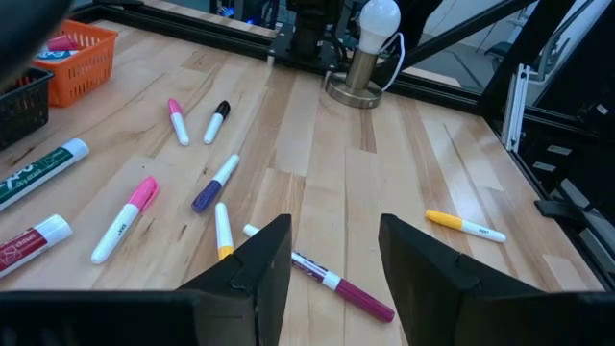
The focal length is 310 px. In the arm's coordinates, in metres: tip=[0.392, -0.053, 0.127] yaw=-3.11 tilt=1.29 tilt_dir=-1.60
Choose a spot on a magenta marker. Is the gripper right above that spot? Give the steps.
Magenta marker: at (342, 286)
Where the gripper would land: below the image
Offset right in the image ≈ 0.038 m
Offset up in the image ≈ 0.063 m
Image right, in the arm's axes = (cos(yaw), sin(yaw)) = (cos(-3.11), sin(-3.11)) = (-1.000, -0.032)
Image up, in the arm's axes = (-sin(yaw), cos(yaw)) = (0.032, -1.000)
Move = offset right × image right + offset up × image up = 0.038 × (-1.000, -0.032) + 0.063 × (0.032, -1.000) = (-0.036, -0.064) m
Target = tip + move = (0.392, -0.053) + (-0.036, -0.064) = (0.356, -0.117) m
Length of the move = √((-0.036)² + (-0.064)²) = 0.073 m
Lined up (within 0.02 m)? 0.073 ≥ 0.02, so no
